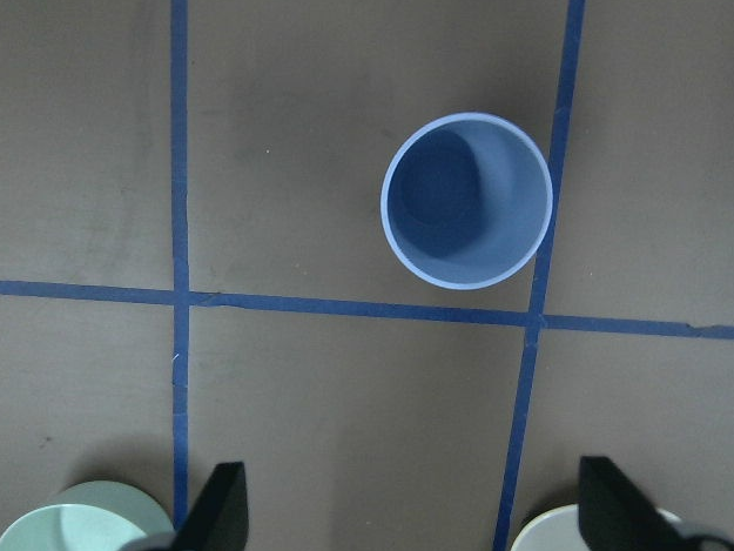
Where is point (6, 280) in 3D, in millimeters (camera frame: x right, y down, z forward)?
(-238, 3, 361)

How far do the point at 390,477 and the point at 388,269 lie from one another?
0.502 feet

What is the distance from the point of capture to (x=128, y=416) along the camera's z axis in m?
0.382

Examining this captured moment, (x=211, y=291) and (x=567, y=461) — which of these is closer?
(x=211, y=291)

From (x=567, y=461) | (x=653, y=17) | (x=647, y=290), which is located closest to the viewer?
(x=653, y=17)

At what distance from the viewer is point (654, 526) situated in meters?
0.110

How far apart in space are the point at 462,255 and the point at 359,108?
11.4 cm

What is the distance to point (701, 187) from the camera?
35.0 centimetres

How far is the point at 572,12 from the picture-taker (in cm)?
32.7

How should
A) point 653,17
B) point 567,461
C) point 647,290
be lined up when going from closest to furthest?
point 653,17
point 647,290
point 567,461

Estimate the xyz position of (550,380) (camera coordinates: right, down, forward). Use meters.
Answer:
(0.127, 0.072, 0.378)

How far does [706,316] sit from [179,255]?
35.6 cm

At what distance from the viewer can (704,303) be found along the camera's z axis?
0.367m

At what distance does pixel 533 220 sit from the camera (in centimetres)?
26.3

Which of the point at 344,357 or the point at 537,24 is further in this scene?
the point at 344,357

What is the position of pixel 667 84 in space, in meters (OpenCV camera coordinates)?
(0.186, -0.119, 0.336)

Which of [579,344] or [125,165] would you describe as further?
[579,344]

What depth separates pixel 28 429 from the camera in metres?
0.384

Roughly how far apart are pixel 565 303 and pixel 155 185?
0.916ft

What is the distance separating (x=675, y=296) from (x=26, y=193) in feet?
1.413

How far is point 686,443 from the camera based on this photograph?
389mm

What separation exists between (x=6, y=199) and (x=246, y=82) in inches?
6.77

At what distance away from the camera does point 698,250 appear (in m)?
0.359
